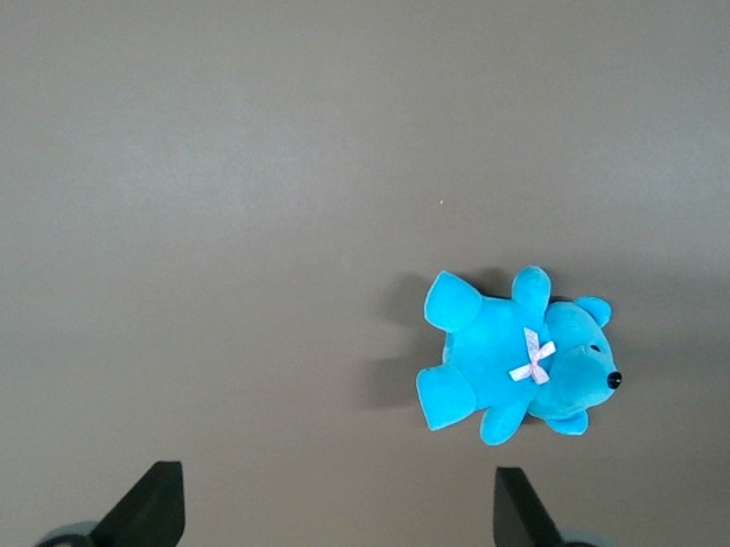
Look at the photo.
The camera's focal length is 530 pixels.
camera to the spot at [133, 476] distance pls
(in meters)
0.597m
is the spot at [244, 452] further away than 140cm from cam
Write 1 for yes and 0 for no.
0
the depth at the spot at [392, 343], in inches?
22.0in
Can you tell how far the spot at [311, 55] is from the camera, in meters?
0.527m
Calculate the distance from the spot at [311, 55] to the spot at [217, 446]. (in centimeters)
42.5cm
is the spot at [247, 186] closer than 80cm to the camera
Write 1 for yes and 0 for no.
1
